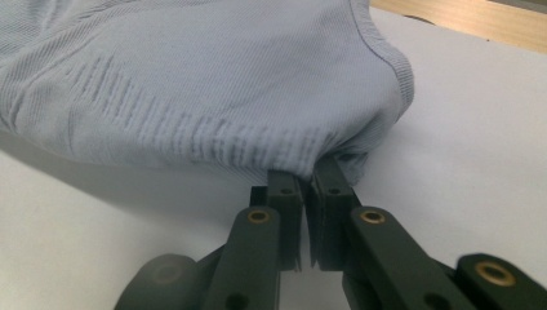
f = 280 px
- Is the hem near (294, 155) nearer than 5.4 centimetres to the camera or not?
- No.
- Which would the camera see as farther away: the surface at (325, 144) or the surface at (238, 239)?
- The surface at (325, 144).
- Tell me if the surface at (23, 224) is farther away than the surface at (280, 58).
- Yes.
